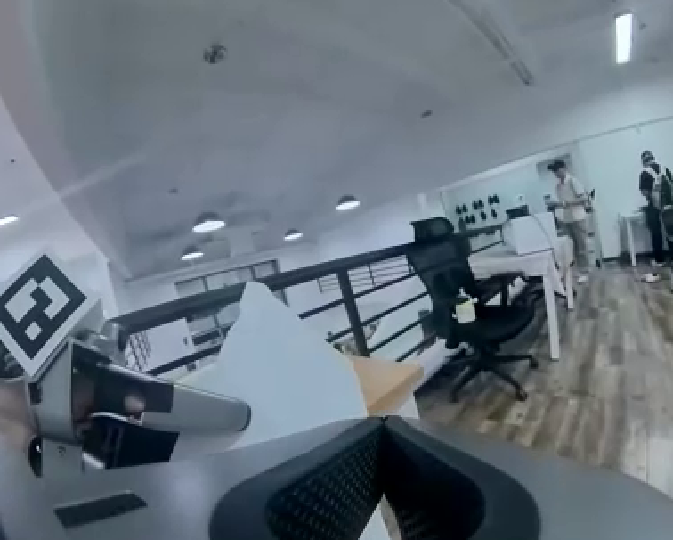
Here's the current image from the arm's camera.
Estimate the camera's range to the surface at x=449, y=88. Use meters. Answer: 3.818 m
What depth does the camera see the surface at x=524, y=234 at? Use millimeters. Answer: 1534 mm
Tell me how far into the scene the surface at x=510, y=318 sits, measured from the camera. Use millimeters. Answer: 1398 mm
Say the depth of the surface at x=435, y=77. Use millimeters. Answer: 3557 mm
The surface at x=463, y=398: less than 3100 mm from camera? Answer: yes
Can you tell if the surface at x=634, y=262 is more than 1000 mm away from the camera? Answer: yes
